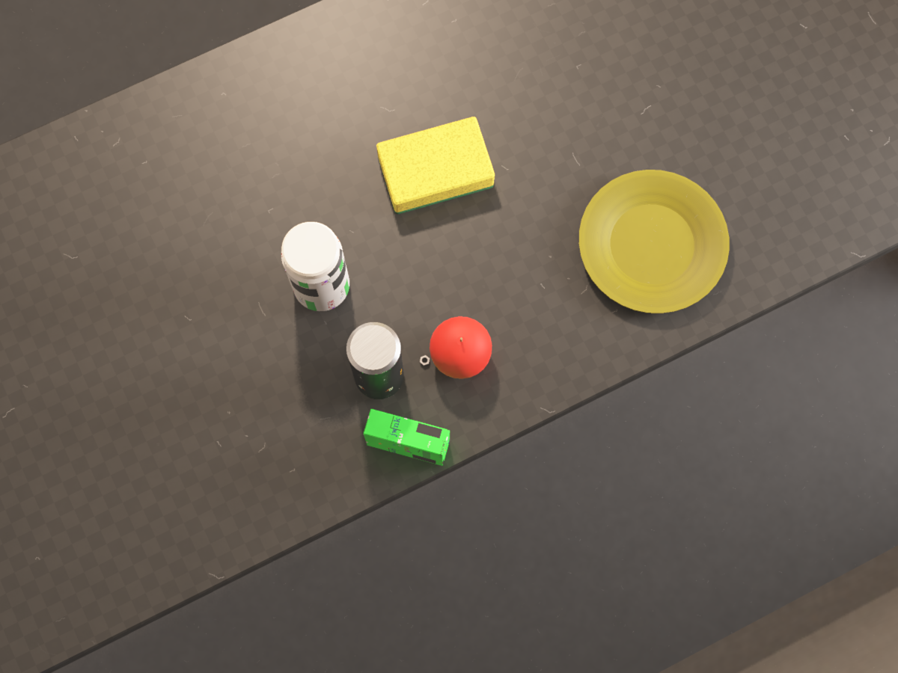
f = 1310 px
i need the depth for the can located at column 376, row 360
Reply in plain English.
Answer:
Roughly 1.28 m.
Camera-to-jar located at column 315, row 266 range? Reply in plain English.
Answer:
About 1.30 m.
closer one? the spot at pixel column 544, row 508 / the box located at column 406, row 437
Reply in plain English.
Answer:
The box located at column 406, row 437, by the look of it.
